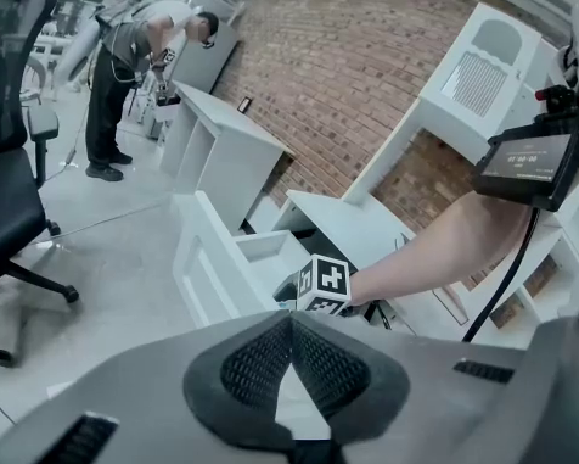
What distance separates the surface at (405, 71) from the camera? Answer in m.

0.713

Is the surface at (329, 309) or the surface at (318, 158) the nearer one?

surface at (329, 309)

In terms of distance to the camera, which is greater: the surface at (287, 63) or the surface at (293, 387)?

surface at (287, 63)

